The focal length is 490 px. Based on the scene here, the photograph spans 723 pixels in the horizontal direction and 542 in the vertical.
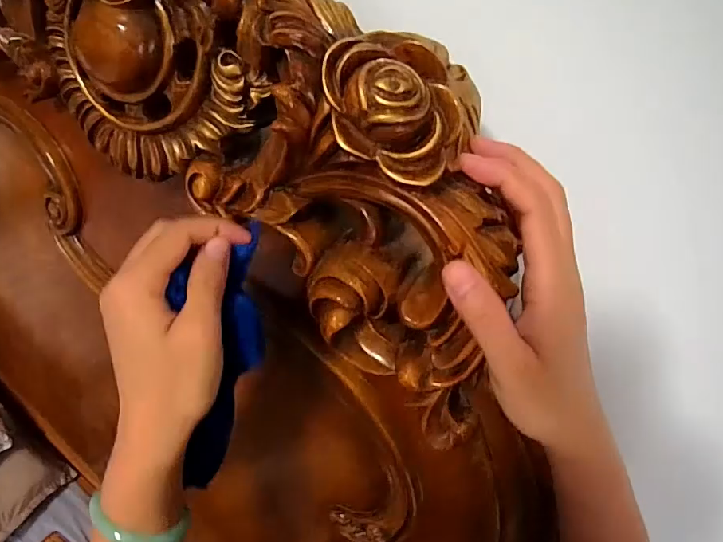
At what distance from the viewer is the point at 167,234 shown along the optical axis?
0.778 ft

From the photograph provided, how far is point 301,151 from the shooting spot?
266 mm

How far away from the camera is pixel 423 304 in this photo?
27.6cm

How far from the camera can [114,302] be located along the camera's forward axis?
223 millimetres

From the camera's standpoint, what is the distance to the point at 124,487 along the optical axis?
230 mm

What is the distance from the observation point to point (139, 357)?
0.721ft

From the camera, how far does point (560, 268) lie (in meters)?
0.223

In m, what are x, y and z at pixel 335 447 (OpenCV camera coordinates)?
(-0.022, 0.166, 0.441)

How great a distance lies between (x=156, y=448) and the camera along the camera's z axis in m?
0.225

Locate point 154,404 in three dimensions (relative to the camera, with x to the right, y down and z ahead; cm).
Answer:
(-10.2, 6.5, 21.9)

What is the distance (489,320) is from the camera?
22.3 centimetres

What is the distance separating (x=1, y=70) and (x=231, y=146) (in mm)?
381

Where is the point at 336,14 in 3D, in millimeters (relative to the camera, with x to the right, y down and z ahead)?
(-8, -150, 257)
